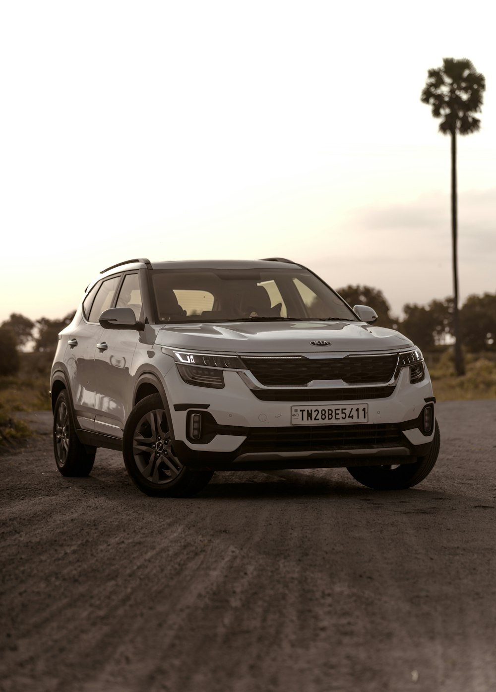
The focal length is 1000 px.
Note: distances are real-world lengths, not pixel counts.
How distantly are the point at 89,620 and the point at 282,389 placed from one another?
3378mm

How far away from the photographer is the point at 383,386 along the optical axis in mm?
7500

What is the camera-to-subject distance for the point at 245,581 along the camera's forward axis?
15.5 ft

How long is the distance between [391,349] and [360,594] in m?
3.41

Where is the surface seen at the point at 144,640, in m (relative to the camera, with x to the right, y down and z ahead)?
(-0.39, 1.11, 3.79)

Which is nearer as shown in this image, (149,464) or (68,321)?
(149,464)

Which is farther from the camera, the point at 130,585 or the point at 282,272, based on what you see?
the point at 282,272

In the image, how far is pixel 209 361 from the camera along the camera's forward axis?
727 centimetres

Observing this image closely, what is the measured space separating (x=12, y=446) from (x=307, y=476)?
4.83 meters

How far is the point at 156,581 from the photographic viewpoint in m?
4.74

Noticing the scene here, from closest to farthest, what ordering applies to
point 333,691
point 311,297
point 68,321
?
1. point 333,691
2. point 311,297
3. point 68,321

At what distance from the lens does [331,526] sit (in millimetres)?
6234

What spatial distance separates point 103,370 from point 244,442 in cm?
208

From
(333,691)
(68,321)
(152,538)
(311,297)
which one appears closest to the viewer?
(333,691)

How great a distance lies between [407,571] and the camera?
496 cm

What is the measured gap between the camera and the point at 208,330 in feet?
25.3

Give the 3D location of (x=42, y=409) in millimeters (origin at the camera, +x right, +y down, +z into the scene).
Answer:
(-4927, 1516, 24062)

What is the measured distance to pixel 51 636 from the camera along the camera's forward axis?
3.86 m

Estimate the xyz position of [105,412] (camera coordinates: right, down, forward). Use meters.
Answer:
(-1.22, 0.57, 8.63)

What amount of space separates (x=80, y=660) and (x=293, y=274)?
6.15 meters

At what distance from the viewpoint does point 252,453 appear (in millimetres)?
7168

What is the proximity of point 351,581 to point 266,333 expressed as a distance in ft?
10.3

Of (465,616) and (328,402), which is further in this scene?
(328,402)
